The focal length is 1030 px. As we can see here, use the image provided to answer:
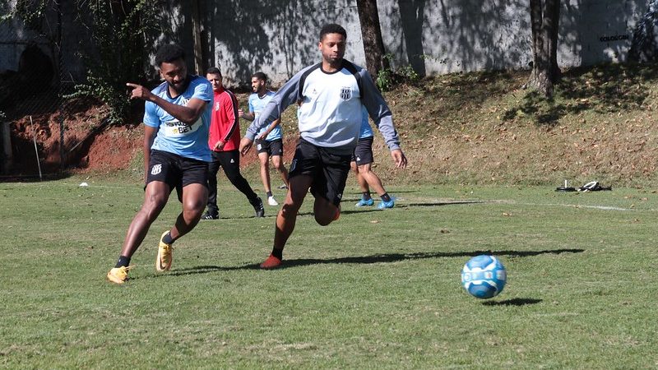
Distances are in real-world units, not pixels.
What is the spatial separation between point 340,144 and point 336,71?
0.63 metres

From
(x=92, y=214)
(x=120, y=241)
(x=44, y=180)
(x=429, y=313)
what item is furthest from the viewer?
(x=44, y=180)

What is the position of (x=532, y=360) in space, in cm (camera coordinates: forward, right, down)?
(514, 101, 87)

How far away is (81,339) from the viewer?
5.82m

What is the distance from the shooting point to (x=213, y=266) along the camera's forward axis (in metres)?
9.09

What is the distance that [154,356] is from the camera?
5.36 meters

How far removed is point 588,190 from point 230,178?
812cm

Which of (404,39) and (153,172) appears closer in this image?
(153,172)

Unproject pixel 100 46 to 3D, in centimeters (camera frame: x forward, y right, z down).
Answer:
(3177, -701, -426)

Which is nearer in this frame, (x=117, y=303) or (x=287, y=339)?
(x=287, y=339)

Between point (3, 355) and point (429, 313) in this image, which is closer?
point (3, 355)

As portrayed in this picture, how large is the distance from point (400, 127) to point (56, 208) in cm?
1230

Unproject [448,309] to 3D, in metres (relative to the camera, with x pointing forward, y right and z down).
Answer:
(6.56, 0.76, 0.79)

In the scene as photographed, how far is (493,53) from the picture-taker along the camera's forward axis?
28.7 meters

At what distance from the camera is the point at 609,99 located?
24.7 meters

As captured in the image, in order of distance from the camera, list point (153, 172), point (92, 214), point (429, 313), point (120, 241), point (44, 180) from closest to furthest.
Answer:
point (429, 313) → point (153, 172) → point (120, 241) → point (92, 214) → point (44, 180)

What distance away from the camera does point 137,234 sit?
830cm

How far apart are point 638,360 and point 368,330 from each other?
5.10 ft

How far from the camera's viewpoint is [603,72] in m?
26.3

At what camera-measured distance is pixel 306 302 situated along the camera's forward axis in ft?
22.6

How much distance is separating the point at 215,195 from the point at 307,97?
582cm

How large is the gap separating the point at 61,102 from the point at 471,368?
29.6 metres

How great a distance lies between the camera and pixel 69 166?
105 ft
